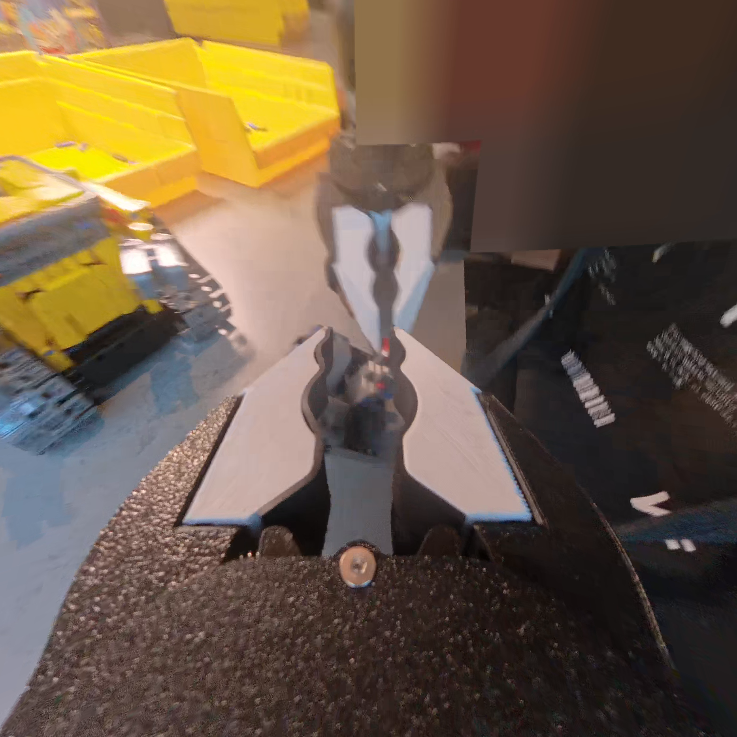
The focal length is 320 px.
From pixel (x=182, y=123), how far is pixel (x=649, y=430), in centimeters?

Approximately 51.7 centimeters

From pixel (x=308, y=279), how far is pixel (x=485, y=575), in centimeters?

Approximately 30.9 centimeters

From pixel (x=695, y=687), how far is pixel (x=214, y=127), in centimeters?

Approximately 58.2 centimeters

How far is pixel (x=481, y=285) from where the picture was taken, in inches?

Approximately 16.7 inches

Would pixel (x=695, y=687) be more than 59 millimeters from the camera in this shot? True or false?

True

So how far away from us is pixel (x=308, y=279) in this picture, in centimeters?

Approximately 32.3 centimeters

